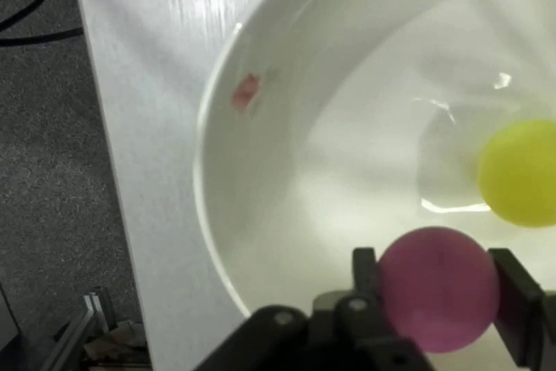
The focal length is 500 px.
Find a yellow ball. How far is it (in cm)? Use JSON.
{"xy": [536, 172], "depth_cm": 17.6}
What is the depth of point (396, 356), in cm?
9.8
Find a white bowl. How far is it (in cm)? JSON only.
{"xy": [264, 193], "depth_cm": 17.9}
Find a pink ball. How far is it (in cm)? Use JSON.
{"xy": [438, 288], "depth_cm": 14.8}
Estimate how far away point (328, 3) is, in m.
0.144
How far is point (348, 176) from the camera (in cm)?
20.4
